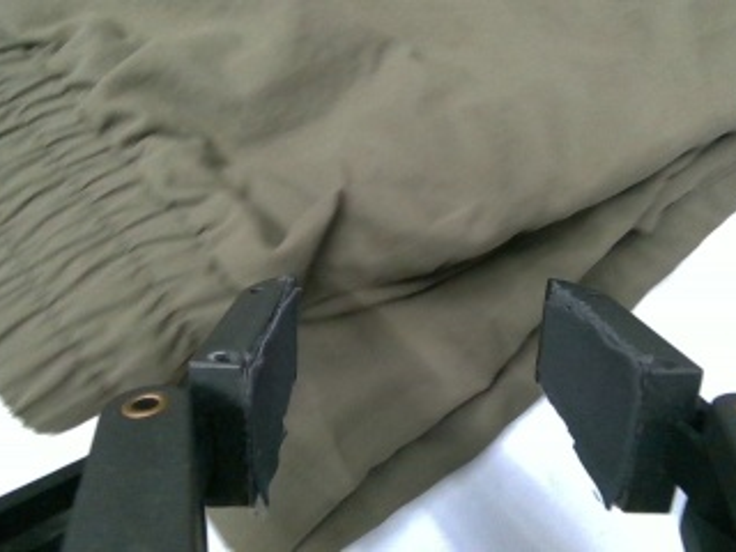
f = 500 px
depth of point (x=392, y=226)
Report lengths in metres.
0.113 m
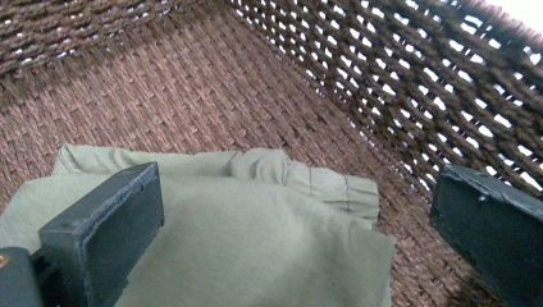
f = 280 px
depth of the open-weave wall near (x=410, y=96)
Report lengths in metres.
0.165 m
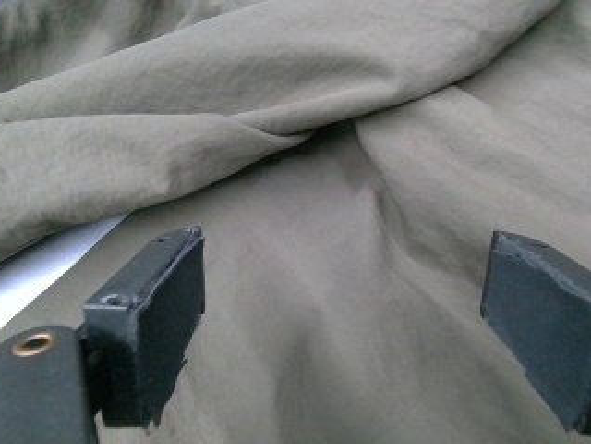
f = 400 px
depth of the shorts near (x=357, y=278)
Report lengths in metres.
0.132 m
